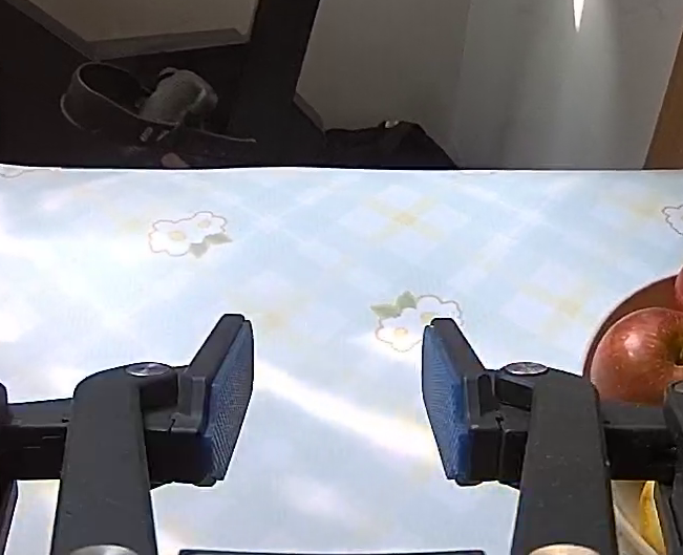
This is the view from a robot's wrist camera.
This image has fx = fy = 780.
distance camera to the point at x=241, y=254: 42.6 cm
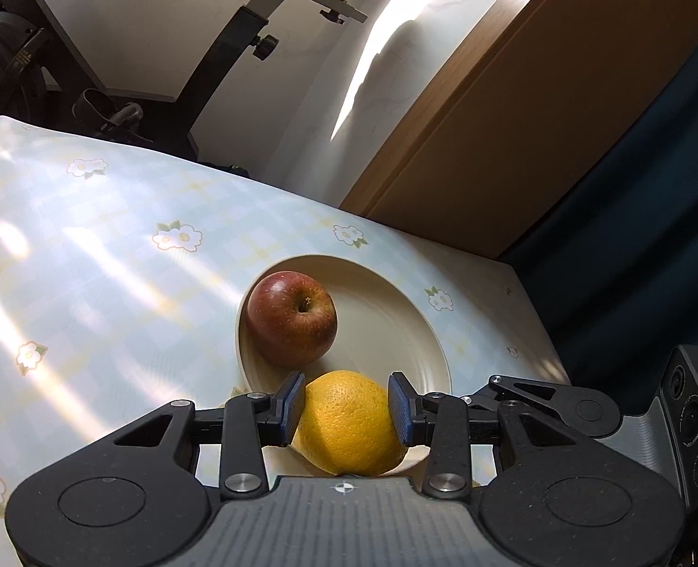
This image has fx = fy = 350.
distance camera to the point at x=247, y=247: 31.4 cm
